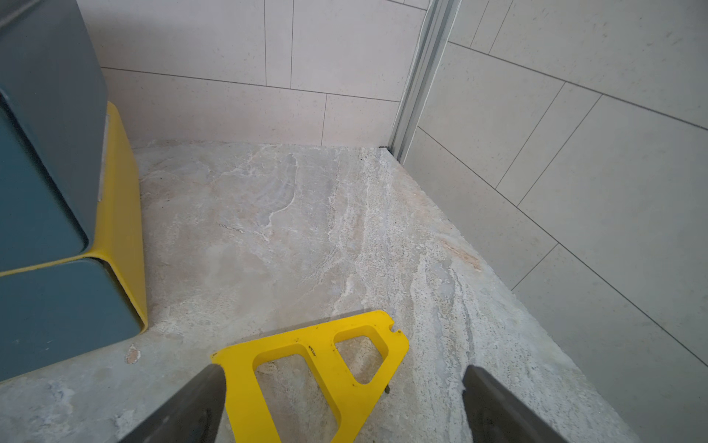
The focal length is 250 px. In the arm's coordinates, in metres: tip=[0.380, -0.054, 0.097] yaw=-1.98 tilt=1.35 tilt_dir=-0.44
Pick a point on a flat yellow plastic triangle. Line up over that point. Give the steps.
Flat yellow plastic triangle: at (322, 343)
Going straight down, the gripper lands at: (324, 442)
Gap right in the image ≈ -0.007 m
Gap up in the image ≈ 0.048 m
Image right, in the arm's axes = (cos(yaw), sin(yaw)) = (cos(-1.98), sin(-1.98)) = (-0.398, -0.917)
Image up, in the arm's axes = (-sin(yaw), cos(yaw)) = (0.917, -0.398)
Move = gap right × image right + gap up × image up = -0.007 × (-0.398, -0.917) + 0.048 × (0.917, -0.398) = (0.047, -0.013) m
Target = tip + move = (0.380, -0.054) + (0.047, -0.013) = (0.427, -0.067) m
Length of the move = √(0.047² + (-0.013)²) = 0.049 m
Lined up before moving (within 0.02 m)? 0.049 ≥ 0.02, so no
